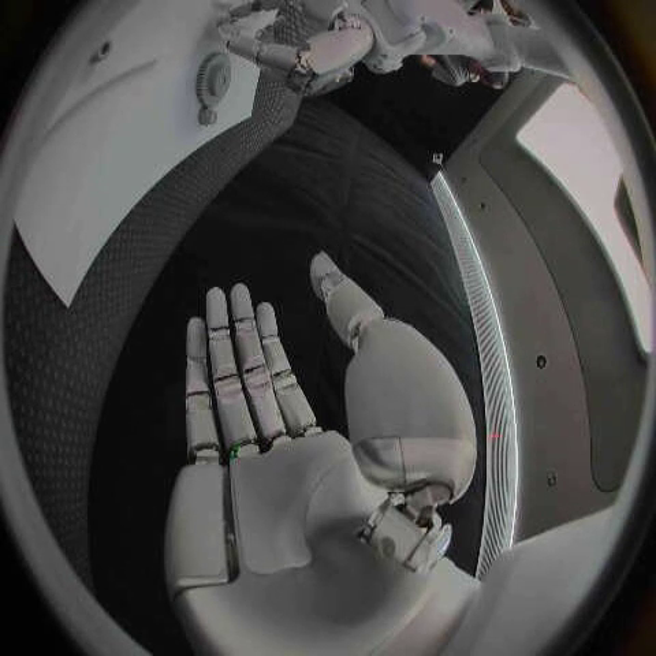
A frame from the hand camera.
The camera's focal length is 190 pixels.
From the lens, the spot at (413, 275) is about 35.8 inches away.
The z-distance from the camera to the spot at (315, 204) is 30.5 inches.
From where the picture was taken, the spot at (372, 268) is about 31.5 inches away.
